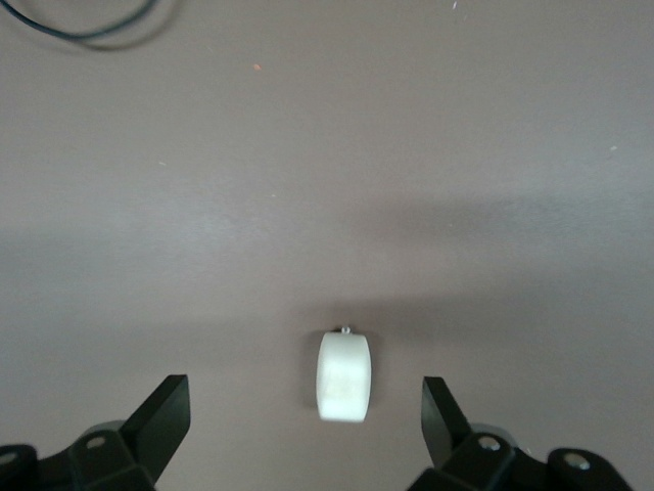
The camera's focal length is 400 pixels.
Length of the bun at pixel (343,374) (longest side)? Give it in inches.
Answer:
2.7 in
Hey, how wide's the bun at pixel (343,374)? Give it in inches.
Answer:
1.5 in
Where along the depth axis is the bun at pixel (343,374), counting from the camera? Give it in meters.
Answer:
0.272 m
